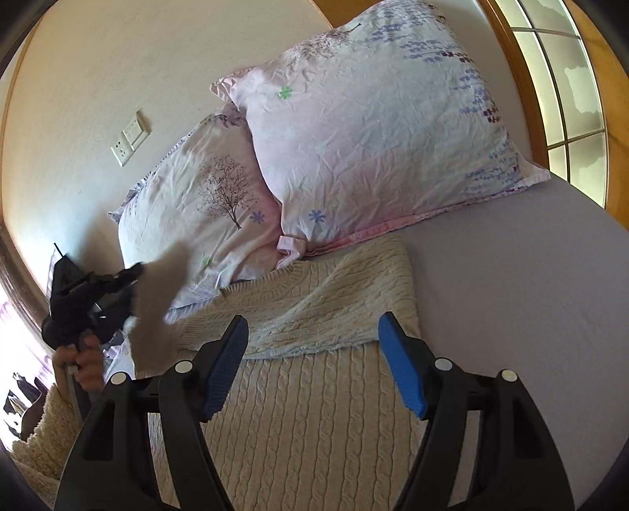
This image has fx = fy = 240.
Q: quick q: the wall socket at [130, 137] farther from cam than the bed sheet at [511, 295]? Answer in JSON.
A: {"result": true}
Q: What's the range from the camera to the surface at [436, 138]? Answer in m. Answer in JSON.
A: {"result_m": 0.259}
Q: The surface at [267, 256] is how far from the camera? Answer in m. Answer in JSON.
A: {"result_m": 0.432}
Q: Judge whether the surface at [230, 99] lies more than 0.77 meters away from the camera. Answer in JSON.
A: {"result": false}
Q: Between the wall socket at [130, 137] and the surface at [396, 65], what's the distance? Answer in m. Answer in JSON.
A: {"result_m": 0.652}
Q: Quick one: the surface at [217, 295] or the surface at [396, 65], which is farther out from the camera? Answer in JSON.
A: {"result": "surface at [217, 295]"}
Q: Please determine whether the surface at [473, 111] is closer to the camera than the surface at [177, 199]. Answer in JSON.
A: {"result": true}
